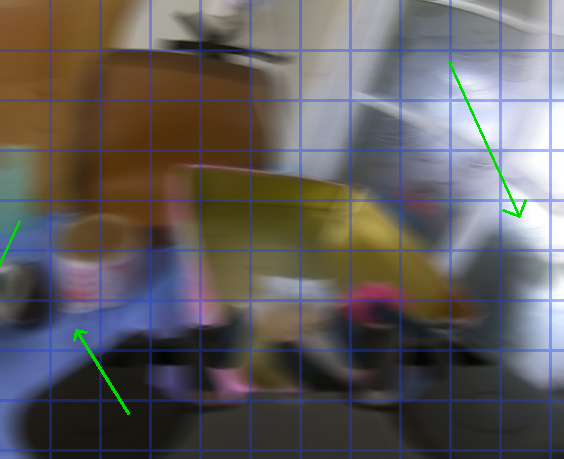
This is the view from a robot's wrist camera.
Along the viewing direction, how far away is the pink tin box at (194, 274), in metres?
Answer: 0.198 m
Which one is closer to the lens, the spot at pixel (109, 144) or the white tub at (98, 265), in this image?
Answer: The white tub at (98, 265)
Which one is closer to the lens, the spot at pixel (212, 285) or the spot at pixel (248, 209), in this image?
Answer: The spot at pixel (212, 285)
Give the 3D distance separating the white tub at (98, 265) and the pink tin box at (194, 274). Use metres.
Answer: 0.086 m
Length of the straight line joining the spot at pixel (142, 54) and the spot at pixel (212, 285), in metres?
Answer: 0.344 m
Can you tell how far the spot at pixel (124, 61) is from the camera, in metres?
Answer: 0.305 m
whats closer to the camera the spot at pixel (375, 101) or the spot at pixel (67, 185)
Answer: The spot at pixel (67, 185)
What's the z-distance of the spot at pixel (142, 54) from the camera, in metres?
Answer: 0.318 m
